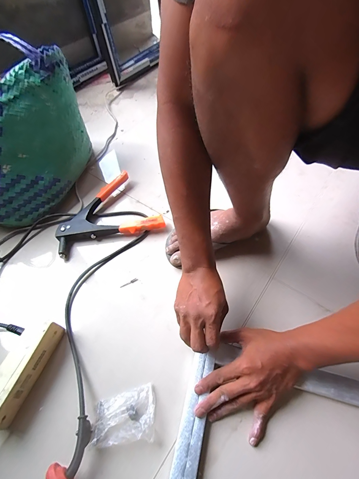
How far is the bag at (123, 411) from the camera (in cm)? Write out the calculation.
Endpoints: (149, 382), (149, 442)
Actual size ≈ 9.1 cm
Size in the image = 442 - 382 = 60 px
Focal length ≈ 250 px
Distance = focal length × actual size / size in the image = 250 × 9.1 / 60 = 37.9 cm
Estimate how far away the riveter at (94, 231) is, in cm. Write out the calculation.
Endpoints: (55, 236), (128, 178)
Actual size ≈ 22.7 cm
Size in the image = √((128 - 55)² + (236 - 178)²) = 93 px
Distance = focal length × actual size / size in the image = 250 × 22.7 / 93 = 61.0 cm
